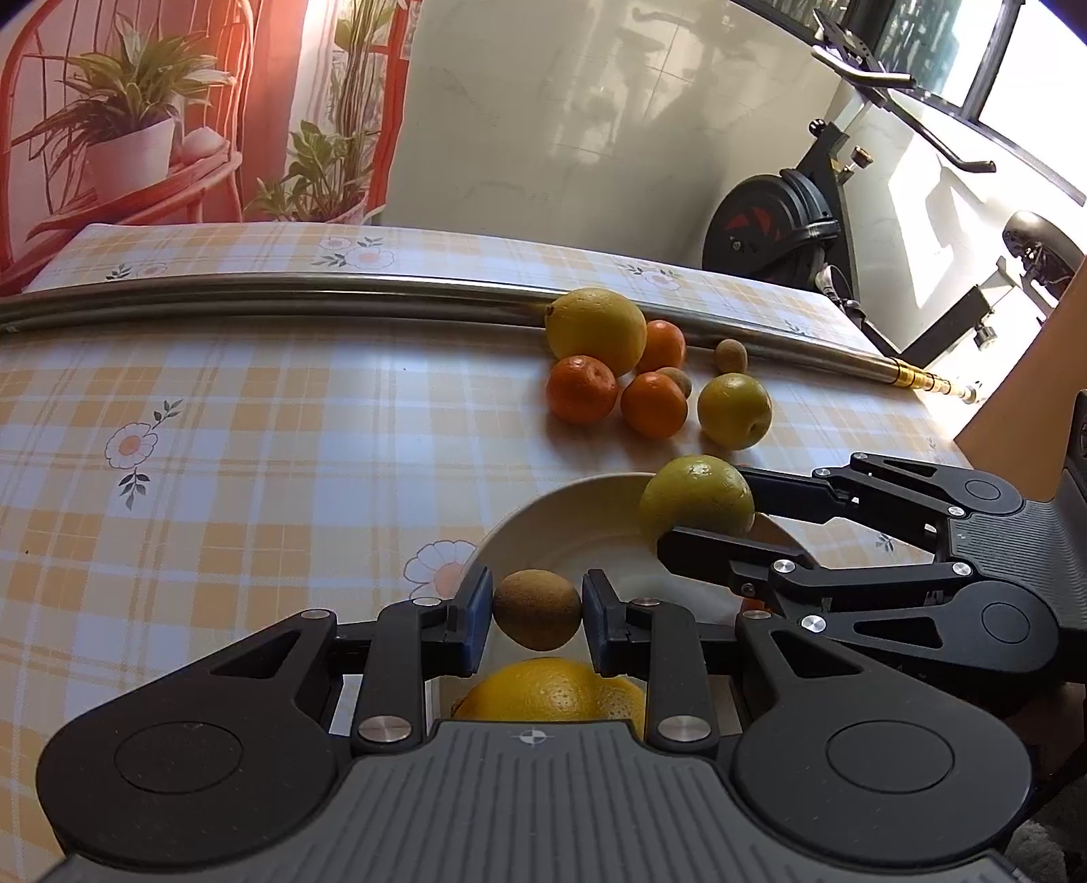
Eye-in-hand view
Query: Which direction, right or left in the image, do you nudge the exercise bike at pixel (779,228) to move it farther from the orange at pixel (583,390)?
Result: right
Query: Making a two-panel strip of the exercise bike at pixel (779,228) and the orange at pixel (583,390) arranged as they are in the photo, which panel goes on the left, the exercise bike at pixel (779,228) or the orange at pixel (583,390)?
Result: the orange
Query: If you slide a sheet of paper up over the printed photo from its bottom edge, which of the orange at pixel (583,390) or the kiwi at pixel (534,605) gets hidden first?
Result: the kiwi
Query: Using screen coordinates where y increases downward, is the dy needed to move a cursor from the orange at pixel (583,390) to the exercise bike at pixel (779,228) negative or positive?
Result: negative
